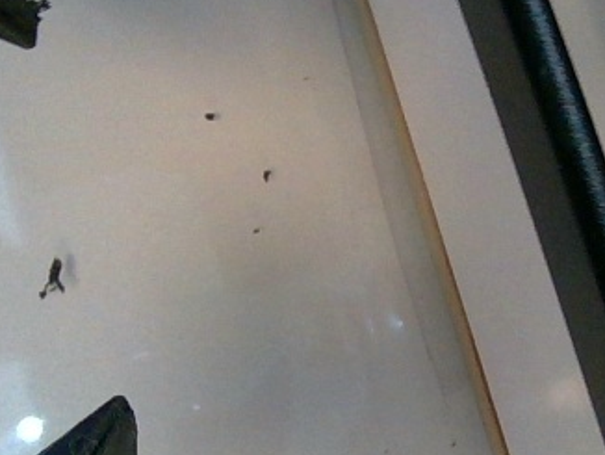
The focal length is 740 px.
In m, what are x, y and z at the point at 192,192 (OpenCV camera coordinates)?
(-0.037, -0.012, 0.259)

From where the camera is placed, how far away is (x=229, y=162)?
0.864 feet

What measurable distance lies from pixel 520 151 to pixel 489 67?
12 mm

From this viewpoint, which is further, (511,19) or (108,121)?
(108,121)

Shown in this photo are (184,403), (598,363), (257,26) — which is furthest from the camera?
(257,26)

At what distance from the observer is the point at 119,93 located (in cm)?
26.3

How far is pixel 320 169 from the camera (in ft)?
0.88

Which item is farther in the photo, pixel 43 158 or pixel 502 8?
pixel 43 158

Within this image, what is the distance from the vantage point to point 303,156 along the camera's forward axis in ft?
0.88

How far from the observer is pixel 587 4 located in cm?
12.0

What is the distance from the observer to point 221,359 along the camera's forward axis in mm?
249

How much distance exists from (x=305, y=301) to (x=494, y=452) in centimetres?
8.5

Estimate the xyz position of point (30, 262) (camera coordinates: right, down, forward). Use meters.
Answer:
(-0.087, 0.012, 0.247)

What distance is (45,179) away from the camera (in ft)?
0.83

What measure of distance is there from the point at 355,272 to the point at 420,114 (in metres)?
0.06

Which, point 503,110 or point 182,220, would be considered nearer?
point 503,110

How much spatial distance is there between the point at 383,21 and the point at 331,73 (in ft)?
0.10

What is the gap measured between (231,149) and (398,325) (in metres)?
0.09

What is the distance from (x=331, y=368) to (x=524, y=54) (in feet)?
0.58

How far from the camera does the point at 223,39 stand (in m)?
0.27

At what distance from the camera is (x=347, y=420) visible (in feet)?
0.82

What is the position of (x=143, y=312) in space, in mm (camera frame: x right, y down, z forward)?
(-52, 28, 249)

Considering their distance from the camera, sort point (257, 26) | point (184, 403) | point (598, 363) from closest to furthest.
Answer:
point (598, 363), point (184, 403), point (257, 26)
